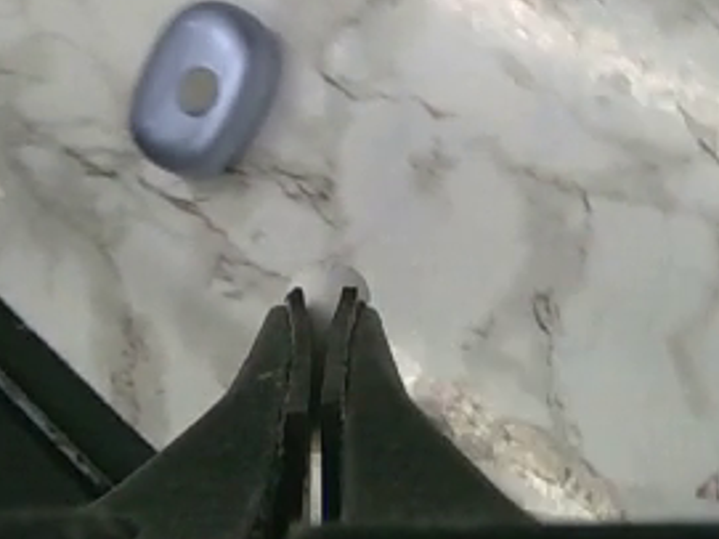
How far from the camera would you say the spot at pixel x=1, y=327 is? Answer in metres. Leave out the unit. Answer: 0.429
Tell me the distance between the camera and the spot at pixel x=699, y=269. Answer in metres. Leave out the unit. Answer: 0.301
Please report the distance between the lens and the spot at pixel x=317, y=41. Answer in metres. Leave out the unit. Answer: 0.368
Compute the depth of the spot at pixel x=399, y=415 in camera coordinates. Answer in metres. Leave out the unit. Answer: 0.101
